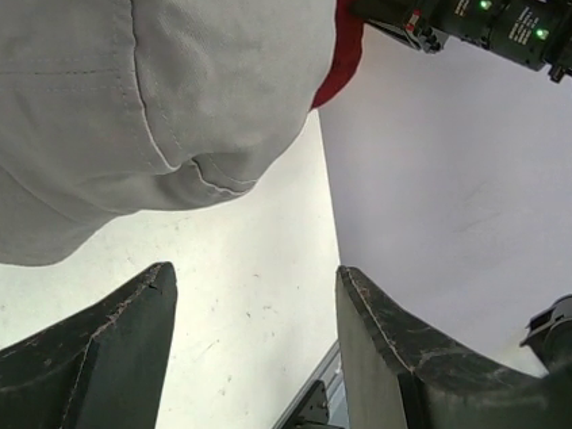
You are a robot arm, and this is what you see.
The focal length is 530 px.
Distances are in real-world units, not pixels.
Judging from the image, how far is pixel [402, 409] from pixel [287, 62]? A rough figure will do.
148 millimeters.
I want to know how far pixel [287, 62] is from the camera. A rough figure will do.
192 millimeters.
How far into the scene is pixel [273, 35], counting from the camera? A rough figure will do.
182 millimeters.
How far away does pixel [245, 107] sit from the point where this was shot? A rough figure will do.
186 millimeters.
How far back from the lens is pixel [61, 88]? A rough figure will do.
170 millimeters.
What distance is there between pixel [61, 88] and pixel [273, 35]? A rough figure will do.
72 millimeters.
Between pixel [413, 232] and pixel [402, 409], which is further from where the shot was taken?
Pixel [413, 232].
